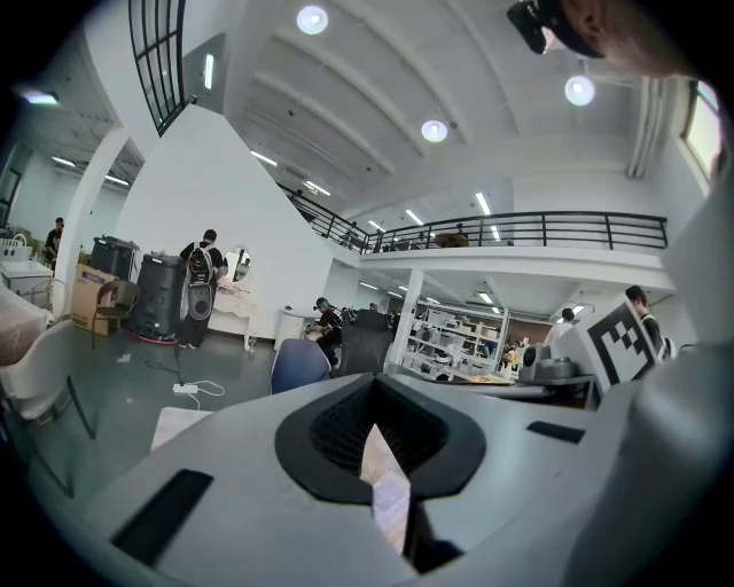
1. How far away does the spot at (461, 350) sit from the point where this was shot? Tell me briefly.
From the lens, the spot at (461, 350) is about 3100 mm away.
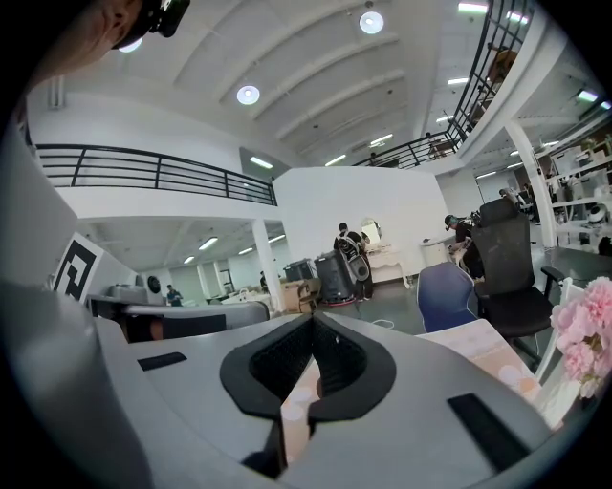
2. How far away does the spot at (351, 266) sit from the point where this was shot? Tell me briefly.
From the lens, the spot at (351, 266) is about 2574 mm away.
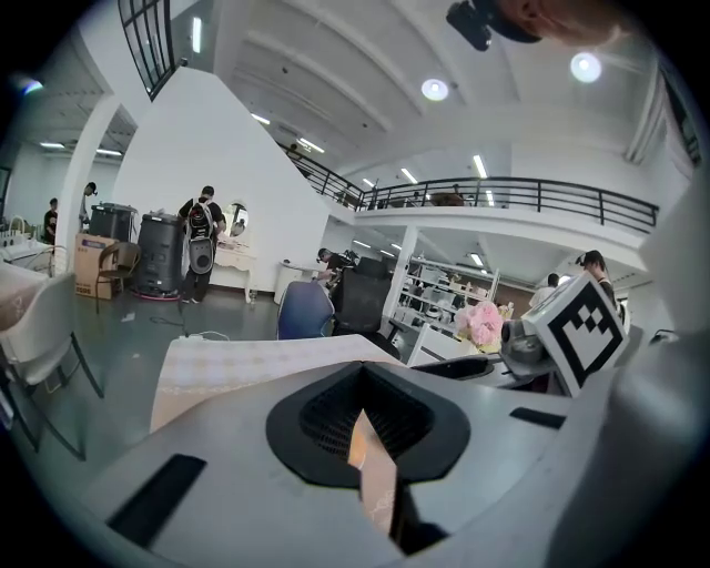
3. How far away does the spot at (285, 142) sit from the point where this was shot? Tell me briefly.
From the lens, the spot at (285, 142) is about 5537 mm away.
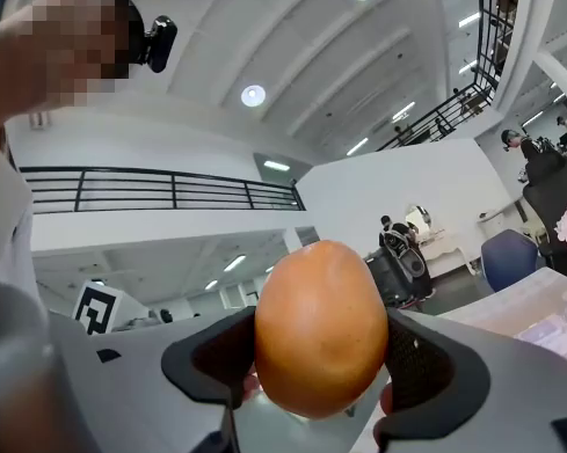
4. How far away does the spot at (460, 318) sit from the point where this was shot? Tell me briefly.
From the lens, the spot at (460, 318) is about 414 mm away.
